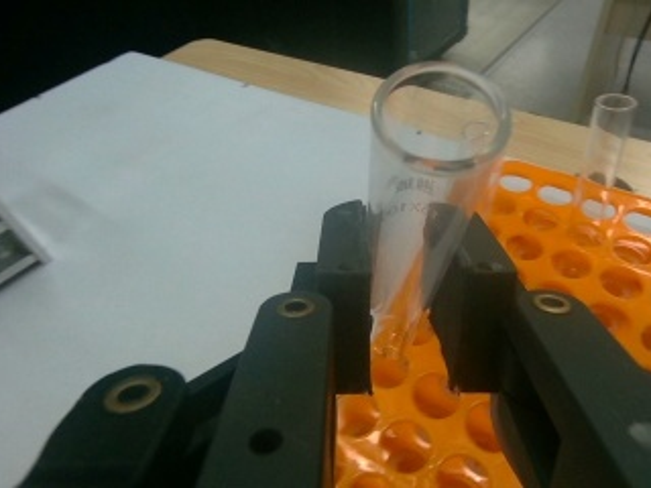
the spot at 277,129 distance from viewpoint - 402 millimeters
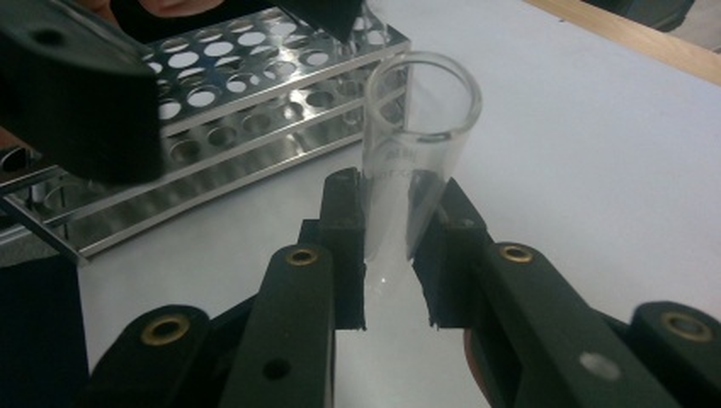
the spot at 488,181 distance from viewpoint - 255 millimeters
